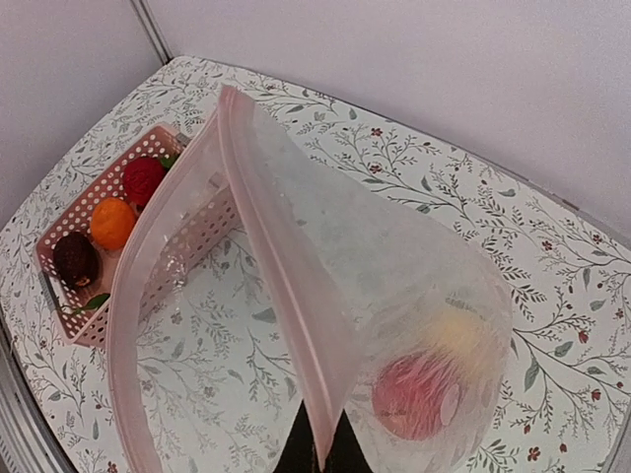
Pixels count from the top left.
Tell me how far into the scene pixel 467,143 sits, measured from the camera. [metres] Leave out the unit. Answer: 0.461
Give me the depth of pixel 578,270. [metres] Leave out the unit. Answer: 0.342
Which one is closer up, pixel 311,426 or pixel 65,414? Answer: pixel 311,426
